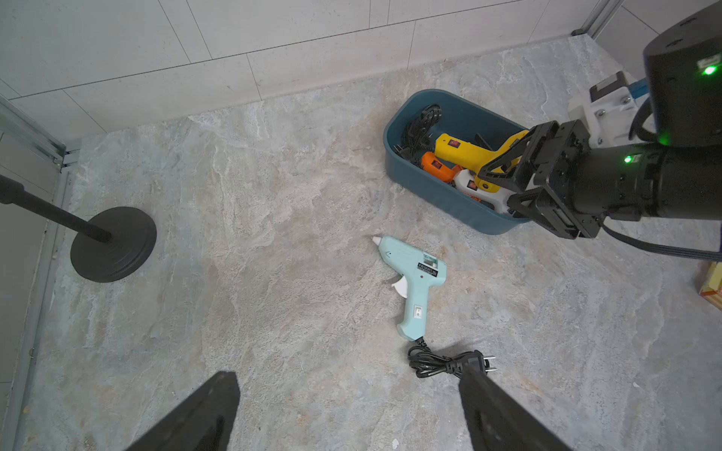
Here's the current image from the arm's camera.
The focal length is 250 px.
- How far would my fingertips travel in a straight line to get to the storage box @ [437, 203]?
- About 34 centimetres straight-line.
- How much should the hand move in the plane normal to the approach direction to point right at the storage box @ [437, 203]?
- In the tool frame, pointing the fingers straight at the storage box @ [437, 203] calls for a shift of 13 centimetres right and 5 centimetres down.
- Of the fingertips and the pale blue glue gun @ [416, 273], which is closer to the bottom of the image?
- The fingertips are closer to the bottom edge than the pale blue glue gun @ [416, 273].
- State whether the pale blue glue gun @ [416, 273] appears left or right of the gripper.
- Right, judging by the image.
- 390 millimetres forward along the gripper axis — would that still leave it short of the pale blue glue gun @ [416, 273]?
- no
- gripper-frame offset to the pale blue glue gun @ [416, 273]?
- The gripper should go 9 centimetres right, 11 centimetres down and 22 centimetres forward.
